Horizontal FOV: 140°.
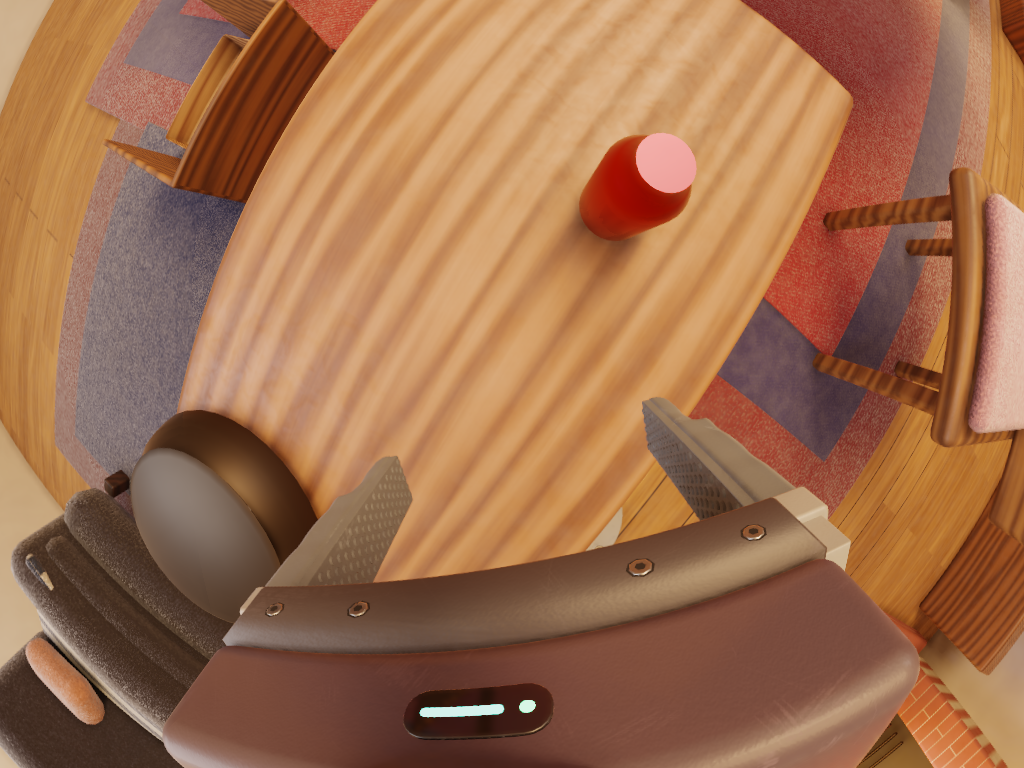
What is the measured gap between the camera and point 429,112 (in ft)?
1.295

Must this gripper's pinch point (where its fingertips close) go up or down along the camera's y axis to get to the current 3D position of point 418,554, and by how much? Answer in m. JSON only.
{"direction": "down", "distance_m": 0.198}

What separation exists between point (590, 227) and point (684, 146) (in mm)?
175

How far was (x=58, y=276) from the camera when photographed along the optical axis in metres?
0.890

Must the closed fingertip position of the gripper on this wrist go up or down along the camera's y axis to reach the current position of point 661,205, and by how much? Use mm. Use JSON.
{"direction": "up", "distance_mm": 161}

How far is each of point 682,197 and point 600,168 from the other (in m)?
0.067

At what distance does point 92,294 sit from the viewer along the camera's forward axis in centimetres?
87.8

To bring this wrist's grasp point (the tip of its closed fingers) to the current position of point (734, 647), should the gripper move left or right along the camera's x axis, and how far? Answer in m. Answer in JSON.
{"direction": "right", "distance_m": 0.023}

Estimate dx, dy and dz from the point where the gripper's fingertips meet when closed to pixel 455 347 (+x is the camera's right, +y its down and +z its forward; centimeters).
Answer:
(-6.7, -7.1, 27.3)

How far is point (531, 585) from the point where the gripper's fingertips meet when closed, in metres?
0.118

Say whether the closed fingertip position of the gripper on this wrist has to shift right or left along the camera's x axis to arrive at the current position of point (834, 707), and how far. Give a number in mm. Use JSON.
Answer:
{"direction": "right", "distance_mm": 30}

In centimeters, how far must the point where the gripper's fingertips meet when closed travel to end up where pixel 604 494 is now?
34.4

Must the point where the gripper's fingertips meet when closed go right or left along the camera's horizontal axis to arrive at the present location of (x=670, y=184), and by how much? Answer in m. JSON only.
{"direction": "right", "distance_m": 0.102}

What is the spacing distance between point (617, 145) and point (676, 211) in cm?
6.8

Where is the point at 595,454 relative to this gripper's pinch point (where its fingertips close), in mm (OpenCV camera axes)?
(93, 52, 298)

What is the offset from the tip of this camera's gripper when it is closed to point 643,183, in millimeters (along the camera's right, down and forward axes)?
(84, -167, 69)

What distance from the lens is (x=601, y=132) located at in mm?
396

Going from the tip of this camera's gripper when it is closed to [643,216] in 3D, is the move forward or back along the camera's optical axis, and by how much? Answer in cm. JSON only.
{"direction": "forward", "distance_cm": 10.5}

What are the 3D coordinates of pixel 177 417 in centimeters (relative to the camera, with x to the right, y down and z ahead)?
(-47.6, 4.8, 46.4)

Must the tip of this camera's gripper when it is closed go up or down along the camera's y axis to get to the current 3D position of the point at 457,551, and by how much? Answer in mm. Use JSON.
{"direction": "down", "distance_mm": 189}
